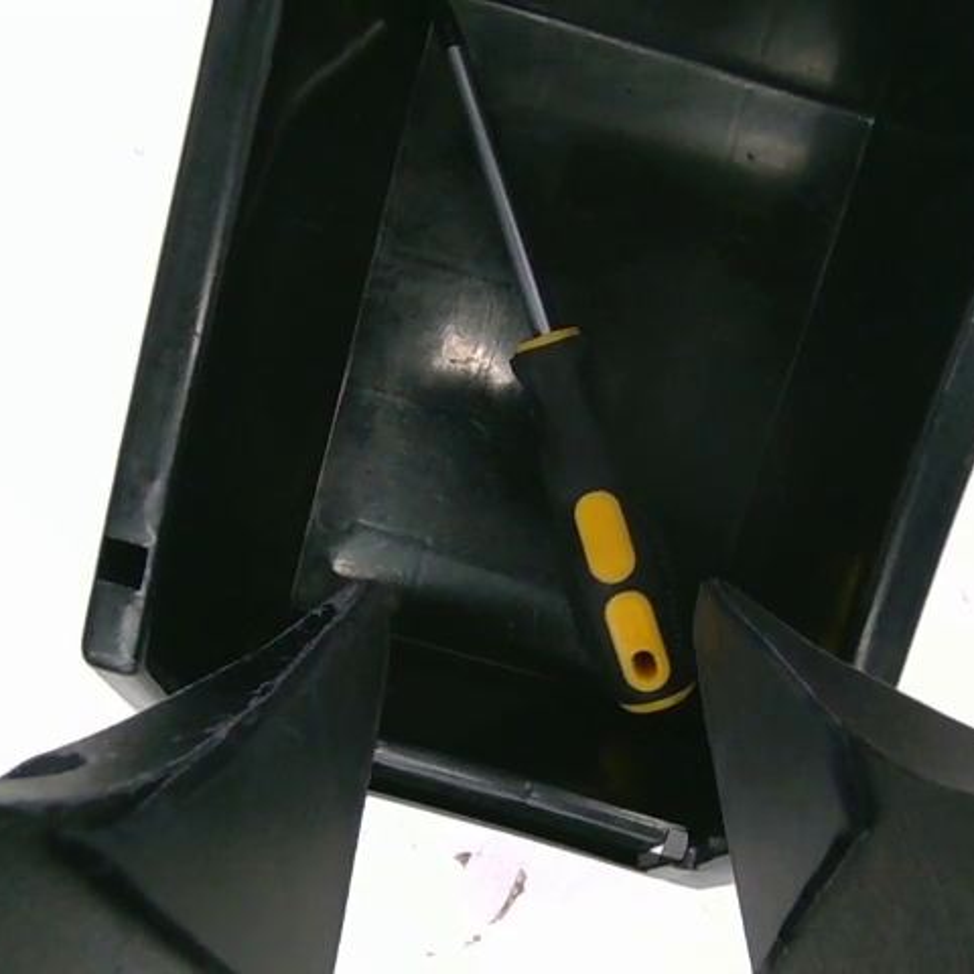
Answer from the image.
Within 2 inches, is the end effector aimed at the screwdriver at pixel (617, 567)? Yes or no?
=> Yes
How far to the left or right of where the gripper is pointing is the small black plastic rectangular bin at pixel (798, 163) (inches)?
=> Right: 2.1 inches
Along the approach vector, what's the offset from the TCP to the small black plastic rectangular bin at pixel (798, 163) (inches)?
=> Approx. 3.6 inches
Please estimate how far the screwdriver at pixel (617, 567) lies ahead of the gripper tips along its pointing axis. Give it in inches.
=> Approx. 0.8 inches
